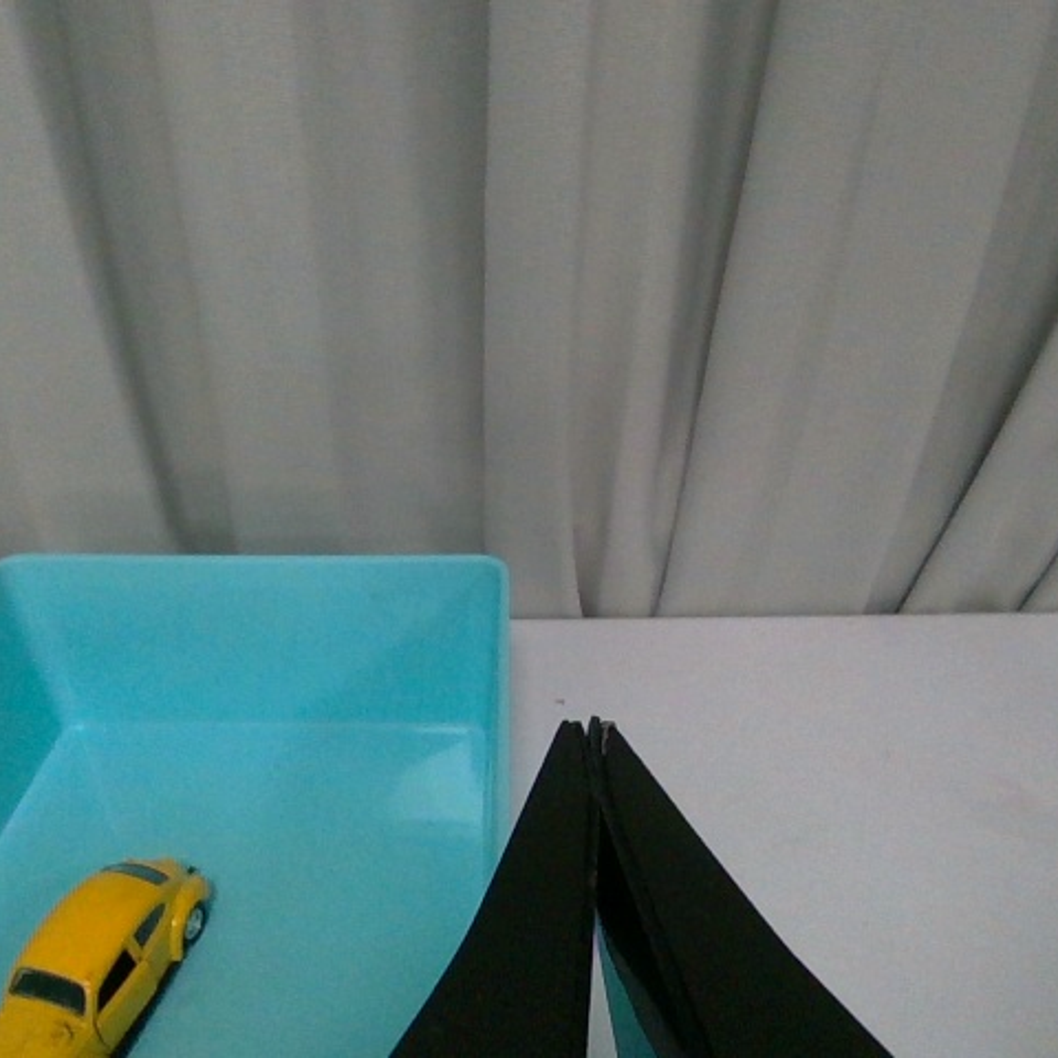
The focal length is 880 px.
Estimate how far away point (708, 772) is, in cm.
43.7
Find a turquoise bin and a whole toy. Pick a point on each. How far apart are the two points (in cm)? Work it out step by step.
Turquoise bin: at (283, 726), depth ≈ 45.3 cm
Whole toy: at (91, 968), depth ≈ 29.6 cm
Gap across the image ≈ 5.8 cm
Depth gap = 45.3 - 29.6 = 15.7 cm
Straight-line distance = √(gap across the image² + depth gap²) = √(5.8² + 15.7²) = 16.7 cm
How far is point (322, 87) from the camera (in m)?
0.359
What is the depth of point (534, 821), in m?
0.080
